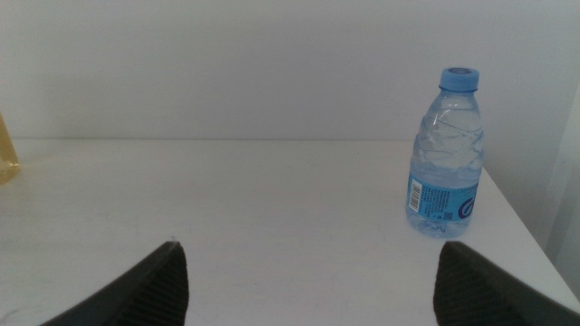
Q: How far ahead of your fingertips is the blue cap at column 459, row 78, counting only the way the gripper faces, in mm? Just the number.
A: 254
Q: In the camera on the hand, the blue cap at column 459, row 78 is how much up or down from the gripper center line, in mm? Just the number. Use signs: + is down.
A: -16
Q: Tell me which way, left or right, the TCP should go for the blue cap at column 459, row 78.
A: right
